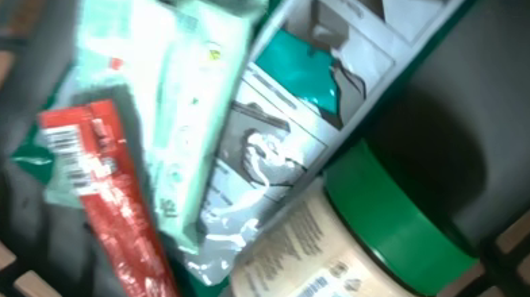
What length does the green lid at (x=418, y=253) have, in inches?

about 2.4 inches

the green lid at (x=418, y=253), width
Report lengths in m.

about 0.022 meters

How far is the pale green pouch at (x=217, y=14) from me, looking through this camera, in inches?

about 7.1 inches

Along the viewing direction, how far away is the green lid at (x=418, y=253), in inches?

about 6.0 inches

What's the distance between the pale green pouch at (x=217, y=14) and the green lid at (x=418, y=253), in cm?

about 12.1 centimeters

